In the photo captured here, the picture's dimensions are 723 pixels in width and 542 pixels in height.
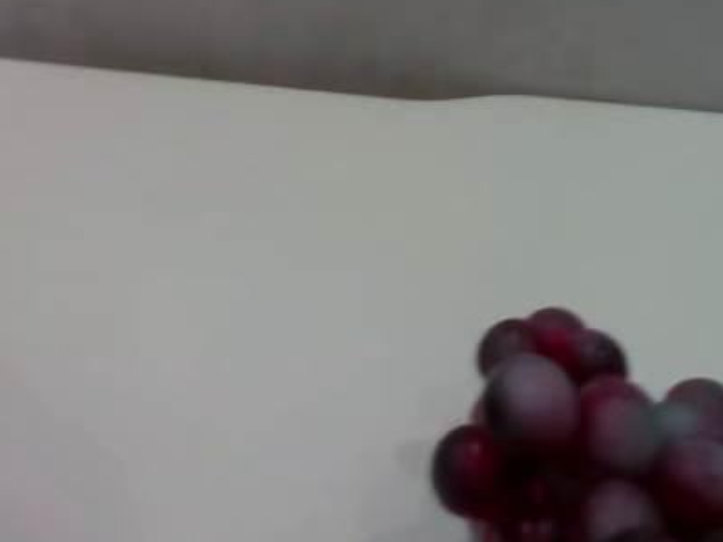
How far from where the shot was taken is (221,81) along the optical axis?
0.609 m

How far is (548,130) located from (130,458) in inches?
11.24

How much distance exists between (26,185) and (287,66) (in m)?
0.179

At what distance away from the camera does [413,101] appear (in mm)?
554

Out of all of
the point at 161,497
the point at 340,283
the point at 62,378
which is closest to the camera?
the point at 161,497

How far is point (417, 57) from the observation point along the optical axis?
0.566m

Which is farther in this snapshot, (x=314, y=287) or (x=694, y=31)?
(x=694, y=31)

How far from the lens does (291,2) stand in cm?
57.1

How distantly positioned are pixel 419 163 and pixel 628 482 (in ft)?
0.857

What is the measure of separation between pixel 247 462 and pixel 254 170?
7.66 inches

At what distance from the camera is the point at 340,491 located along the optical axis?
0.302 metres

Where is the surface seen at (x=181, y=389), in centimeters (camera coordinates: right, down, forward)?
(-5.5, 3.6, 34.0)

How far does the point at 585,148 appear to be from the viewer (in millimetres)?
506

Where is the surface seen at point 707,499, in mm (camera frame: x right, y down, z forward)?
(73, 48, 238)

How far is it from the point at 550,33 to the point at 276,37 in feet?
0.476

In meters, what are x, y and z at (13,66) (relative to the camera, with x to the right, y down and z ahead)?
(-0.188, -0.111, 0.597)

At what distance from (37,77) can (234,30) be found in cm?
10.7

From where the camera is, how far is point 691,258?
416mm

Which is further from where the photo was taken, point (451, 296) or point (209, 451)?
point (451, 296)

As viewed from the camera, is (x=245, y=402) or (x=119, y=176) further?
(x=119, y=176)

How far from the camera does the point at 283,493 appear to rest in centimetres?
30.1

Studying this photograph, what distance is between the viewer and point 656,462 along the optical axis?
25.0 cm

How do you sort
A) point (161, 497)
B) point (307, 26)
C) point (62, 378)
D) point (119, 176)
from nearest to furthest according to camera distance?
point (161, 497) < point (62, 378) < point (119, 176) < point (307, 26)
